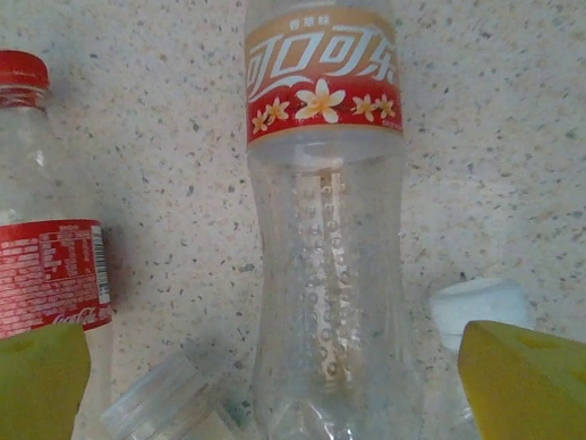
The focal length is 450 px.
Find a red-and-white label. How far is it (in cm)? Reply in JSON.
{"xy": [20, 277], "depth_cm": 16.4}
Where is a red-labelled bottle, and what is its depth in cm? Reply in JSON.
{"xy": [20, 237], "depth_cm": 16.7}
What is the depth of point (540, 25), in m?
0.204
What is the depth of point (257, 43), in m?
0.168
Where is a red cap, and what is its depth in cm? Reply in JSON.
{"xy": [0, 67], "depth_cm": 19.2}
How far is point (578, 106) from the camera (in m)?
0.197
